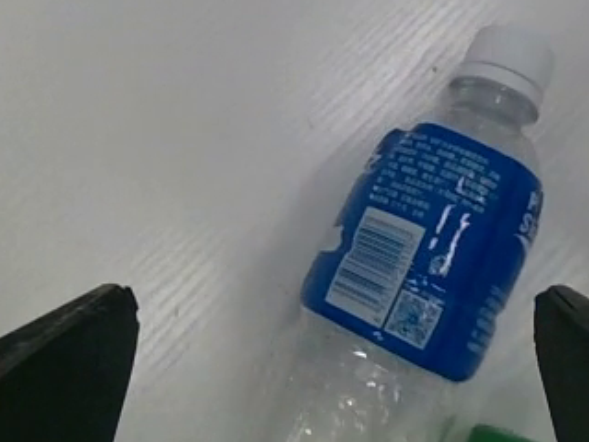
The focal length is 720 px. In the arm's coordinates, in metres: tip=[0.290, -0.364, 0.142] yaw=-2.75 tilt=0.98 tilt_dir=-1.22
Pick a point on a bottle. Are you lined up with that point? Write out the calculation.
Bottle: at (418, 266)
Going straight down, the gripper lands at: (332, 291)
Offset right in the picture ≈ 0.026 m
Offset up in the picture ≈ 0.008 m
Picture right, in the arm's axes = (cos(yaw), sin(yaw)) = (cos(-2.75), sin(-2.75)) = (-0.924, -0.382)
Picture up, in the arm's axes = (-sin(yaw), cos(yaw)) = (0.382, -0.924)
Move = offset right × picture right + offset up × picture up = 0.026 × (-0.924, -0.382) + 0.008 × (0.382, -0.924) = (-0.021, -0.017) m
Goal = tip + move = (0.290, -0.364) + (-0.021, -0.017) = (0.269, -0.381) m
Distance to move = √((-0.021)² + (-0.017)²) = 0.027 m
Lined up (within 0.02 m)? 0.027 ≥ 0.02, so no
